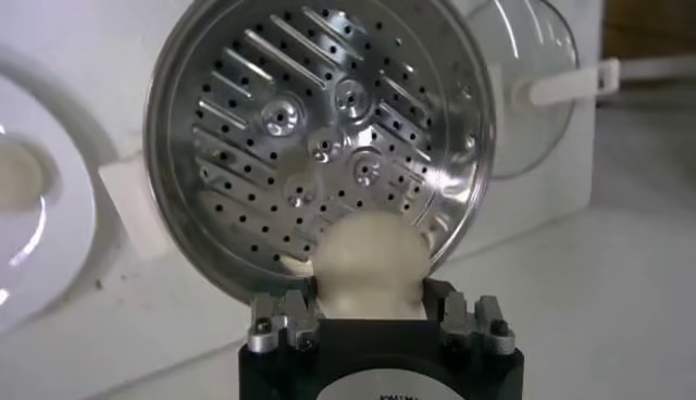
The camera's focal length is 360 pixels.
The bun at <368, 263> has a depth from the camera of 0.23 m.
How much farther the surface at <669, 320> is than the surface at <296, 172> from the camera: 0.08 m.
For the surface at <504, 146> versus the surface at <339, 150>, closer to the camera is the surface at <339, 150>.
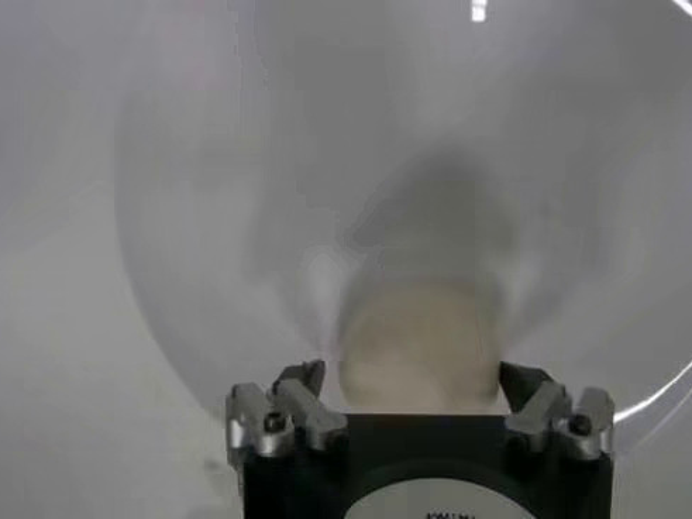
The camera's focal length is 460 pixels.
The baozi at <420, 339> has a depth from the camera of 0.23 m.
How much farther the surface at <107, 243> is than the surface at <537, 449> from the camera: 0.11 m.
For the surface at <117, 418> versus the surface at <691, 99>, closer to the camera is the surface at <691, 99>.
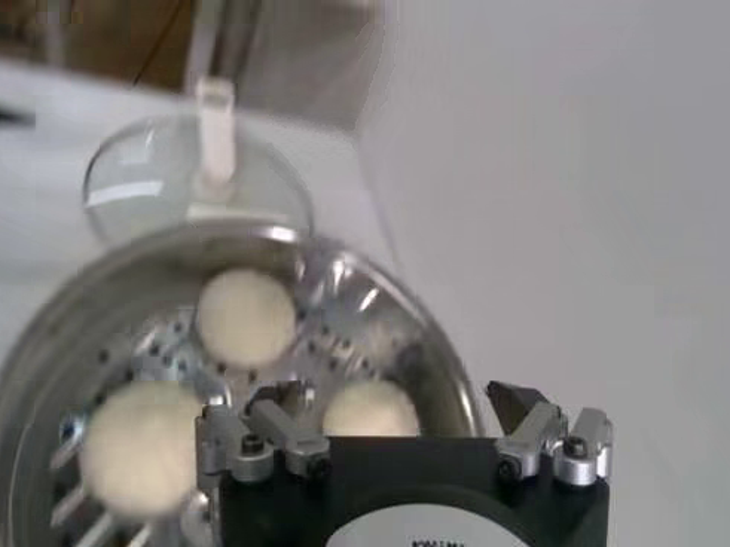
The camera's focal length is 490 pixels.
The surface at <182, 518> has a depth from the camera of 0.31 m.
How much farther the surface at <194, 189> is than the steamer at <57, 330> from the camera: 0.33 m.
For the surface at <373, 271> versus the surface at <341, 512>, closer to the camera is the surface at <341, 512>.
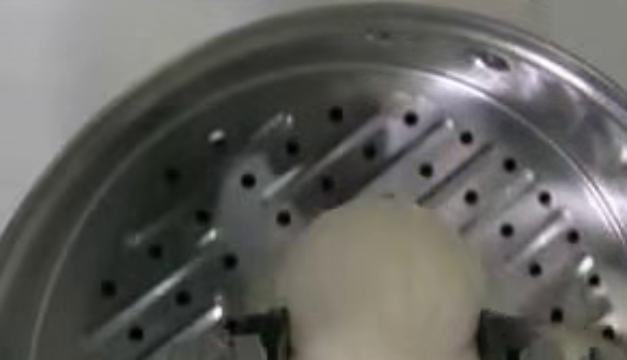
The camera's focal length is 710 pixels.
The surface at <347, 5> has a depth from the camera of 0.25 m.
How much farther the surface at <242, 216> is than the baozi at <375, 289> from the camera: 0.09 m.
